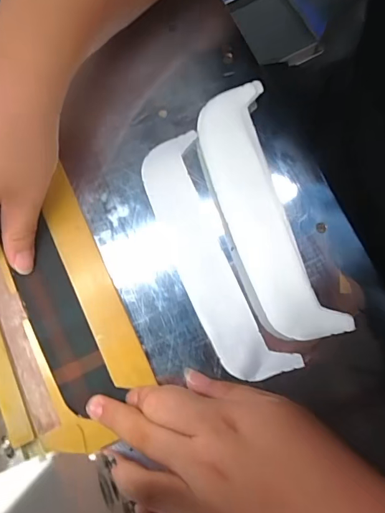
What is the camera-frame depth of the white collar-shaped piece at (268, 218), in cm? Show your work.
Edges: (217, 94), (314, 339)
Real span across the view: about 19.7 cm
Span in pixels = sqrt((314 - 217)^2 + (339 - 94)^2) = 264 px
Focal length: about 420 px
Depth = focal length * real span / span in pixels = 420 * 19.7 / 264 = 31.3 cm
